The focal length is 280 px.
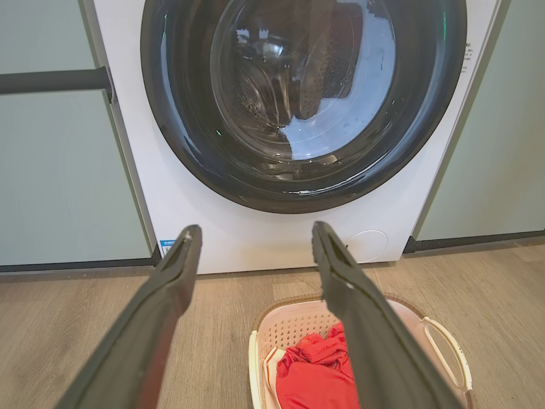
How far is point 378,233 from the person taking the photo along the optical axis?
663mm

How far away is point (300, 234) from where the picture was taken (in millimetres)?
638

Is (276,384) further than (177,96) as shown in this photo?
Yes

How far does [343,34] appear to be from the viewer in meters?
0.413

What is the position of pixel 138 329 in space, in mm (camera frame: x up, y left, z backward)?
(-29, 31, -64)

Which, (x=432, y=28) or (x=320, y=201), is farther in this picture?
(x=320, y=201)

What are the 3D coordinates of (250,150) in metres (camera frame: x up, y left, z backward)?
(0.099, 0.040, -0.504)

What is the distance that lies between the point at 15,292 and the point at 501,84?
117.3 centimetres

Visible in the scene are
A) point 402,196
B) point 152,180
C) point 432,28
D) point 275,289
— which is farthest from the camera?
point 275,289

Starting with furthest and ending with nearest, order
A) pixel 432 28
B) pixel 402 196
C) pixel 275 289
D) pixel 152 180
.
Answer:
pixel 275 289 → pixel 402 196 → pixel 152 180 → pixel 432 28

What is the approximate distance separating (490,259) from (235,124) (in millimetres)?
808

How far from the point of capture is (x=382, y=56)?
1.413 ft

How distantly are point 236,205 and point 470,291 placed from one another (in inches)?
24.52

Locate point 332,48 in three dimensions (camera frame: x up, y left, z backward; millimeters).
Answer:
(244, -93, -427)

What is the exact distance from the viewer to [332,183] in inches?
20.72

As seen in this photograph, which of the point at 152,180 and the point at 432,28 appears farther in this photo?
the point at 152,180

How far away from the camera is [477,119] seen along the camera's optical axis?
537 mm

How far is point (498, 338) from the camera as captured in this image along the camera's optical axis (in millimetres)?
598

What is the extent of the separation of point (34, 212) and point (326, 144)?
59.6 cm

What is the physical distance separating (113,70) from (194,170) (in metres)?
0.192

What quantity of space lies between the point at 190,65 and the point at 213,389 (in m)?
0.554

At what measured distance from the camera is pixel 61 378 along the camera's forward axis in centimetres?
51.1

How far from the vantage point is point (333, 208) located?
59.6cm
